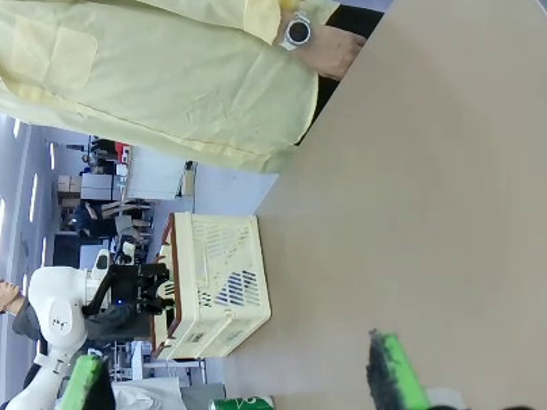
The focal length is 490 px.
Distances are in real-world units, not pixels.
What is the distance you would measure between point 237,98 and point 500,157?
459 millimetres

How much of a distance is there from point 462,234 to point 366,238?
0.656 ft

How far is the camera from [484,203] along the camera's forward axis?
484 mm

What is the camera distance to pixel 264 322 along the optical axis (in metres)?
1.029

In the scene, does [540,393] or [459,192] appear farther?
[459,192]

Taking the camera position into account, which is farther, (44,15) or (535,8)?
(44,15)

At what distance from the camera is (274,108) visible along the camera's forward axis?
2.702 feet

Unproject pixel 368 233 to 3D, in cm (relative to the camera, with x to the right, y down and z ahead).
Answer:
(13.6, 4.0, 69.2)

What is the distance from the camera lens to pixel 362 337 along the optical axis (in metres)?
0.682

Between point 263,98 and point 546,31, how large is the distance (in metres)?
0.491

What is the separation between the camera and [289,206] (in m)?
0.984

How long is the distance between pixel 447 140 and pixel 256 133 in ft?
1.255

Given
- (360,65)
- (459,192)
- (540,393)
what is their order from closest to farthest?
1. (540,393)
2. (459,192)
3. (360,65)

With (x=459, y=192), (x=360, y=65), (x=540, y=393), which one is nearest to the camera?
(x=540, y=393)

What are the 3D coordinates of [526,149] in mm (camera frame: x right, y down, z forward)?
(242, -55, 431)

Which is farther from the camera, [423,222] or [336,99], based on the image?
[336,99]

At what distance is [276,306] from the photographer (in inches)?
38.57

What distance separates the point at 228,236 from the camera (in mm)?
998

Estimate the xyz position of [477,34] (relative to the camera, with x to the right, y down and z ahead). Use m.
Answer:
(0.228, -0.190, 0.499)

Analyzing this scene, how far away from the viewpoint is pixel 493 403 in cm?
43.4

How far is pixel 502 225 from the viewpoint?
0.455 metres

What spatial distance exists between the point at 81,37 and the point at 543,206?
65.8cm

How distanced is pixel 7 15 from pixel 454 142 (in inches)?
25.88
